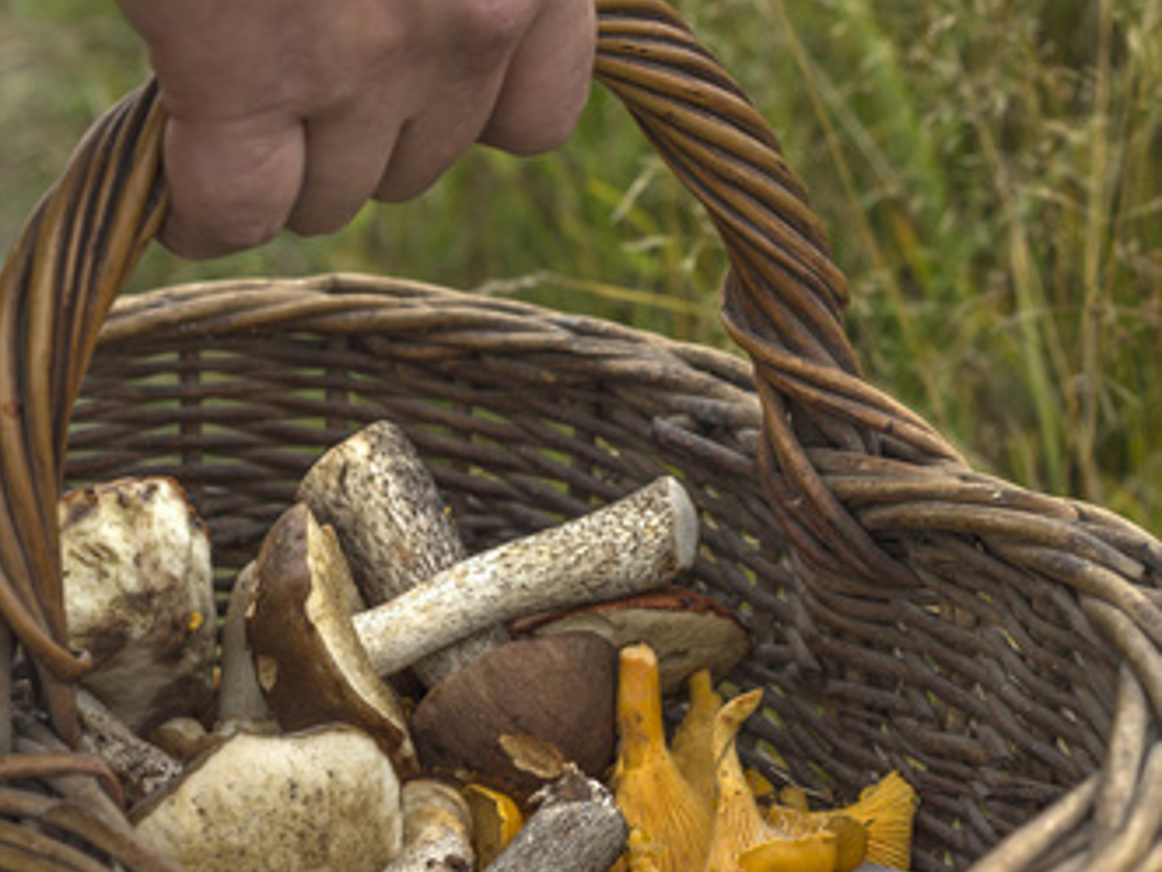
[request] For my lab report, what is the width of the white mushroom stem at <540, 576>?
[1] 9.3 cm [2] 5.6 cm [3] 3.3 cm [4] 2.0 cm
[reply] [4] 2.0 cm
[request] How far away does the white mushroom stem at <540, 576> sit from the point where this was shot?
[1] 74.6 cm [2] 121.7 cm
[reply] [1] 74.6 cm
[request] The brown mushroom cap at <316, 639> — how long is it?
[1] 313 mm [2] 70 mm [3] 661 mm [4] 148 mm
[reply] [2] 70 mm
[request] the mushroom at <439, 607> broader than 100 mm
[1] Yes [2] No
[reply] [2] No
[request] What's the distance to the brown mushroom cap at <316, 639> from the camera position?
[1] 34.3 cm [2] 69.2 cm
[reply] [2] 69.2 cm
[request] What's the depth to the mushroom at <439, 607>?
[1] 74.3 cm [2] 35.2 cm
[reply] [1] 74.3 cm
